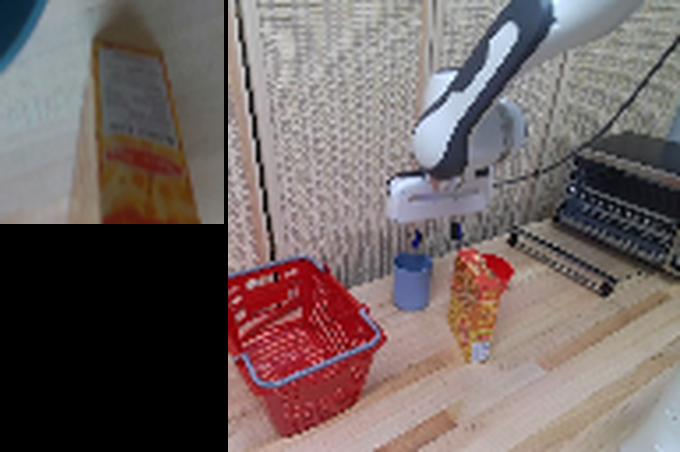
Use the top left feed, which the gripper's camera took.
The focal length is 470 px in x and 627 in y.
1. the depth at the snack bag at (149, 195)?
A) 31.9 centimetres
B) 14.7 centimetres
B)
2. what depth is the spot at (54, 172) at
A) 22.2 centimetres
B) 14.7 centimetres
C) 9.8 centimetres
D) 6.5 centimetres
A)
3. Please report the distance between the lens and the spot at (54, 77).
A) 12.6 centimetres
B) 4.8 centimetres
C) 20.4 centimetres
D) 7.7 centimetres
C)
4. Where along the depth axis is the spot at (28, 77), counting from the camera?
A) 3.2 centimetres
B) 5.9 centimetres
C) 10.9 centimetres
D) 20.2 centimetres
D)
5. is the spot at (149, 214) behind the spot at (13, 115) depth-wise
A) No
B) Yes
A)
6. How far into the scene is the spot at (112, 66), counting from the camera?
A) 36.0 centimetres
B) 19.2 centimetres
B)
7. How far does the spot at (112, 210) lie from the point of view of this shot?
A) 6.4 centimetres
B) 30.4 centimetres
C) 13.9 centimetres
C)
